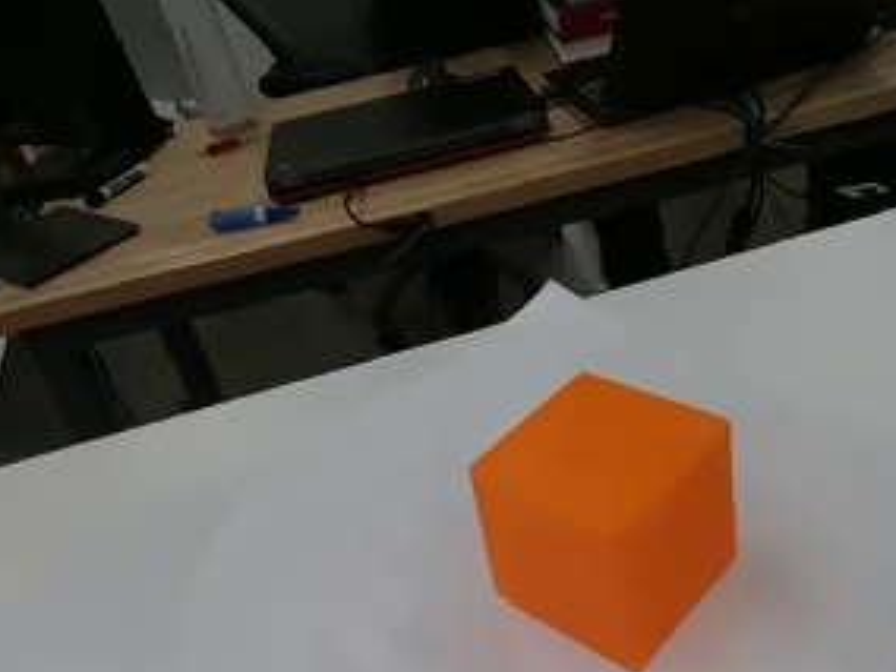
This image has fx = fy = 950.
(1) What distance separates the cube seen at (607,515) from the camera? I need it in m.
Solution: Close to 0.234 m.
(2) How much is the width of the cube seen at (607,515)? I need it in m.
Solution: Approximately 0.073 m.
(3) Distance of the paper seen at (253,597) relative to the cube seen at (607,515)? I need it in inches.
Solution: About 5.1 in, straight-line.
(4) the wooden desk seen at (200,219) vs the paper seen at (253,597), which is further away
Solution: It's the wooden desk.
